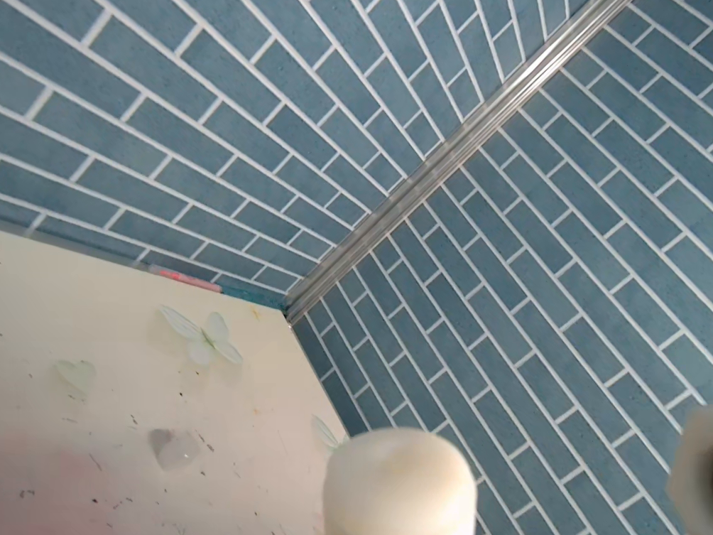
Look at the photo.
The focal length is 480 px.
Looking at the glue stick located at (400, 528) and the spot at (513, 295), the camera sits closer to the glue stick located at (400, 528).
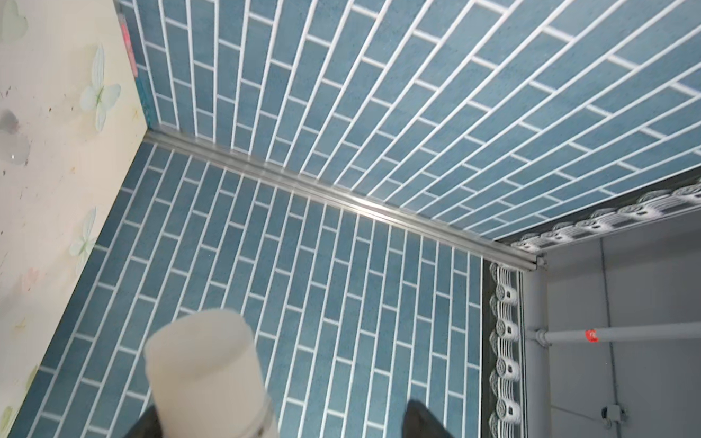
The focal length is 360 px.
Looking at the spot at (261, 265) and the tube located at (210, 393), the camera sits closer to the tube located at (210, 393).
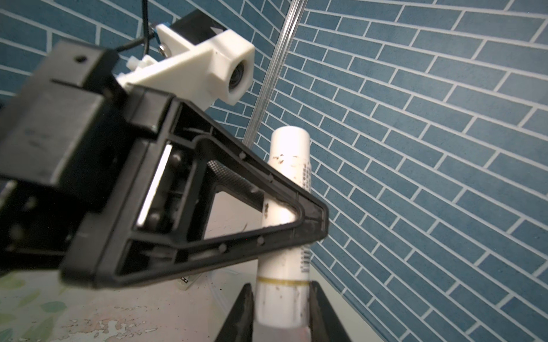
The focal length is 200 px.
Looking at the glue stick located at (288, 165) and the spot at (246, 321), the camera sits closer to the spot at (246, 321).
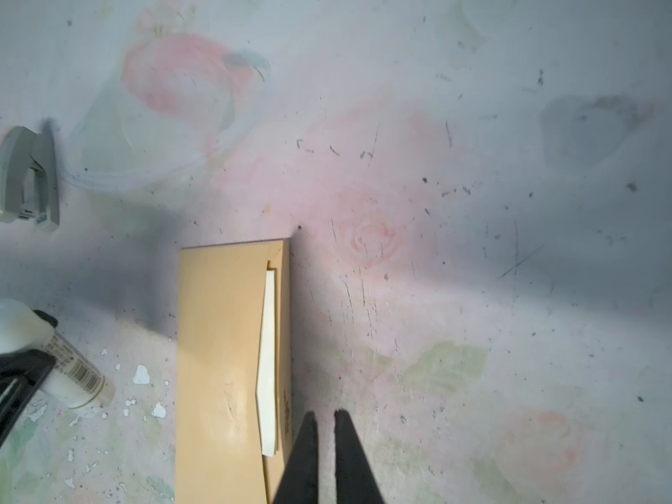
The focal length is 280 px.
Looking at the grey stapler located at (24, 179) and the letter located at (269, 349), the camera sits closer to the letter.
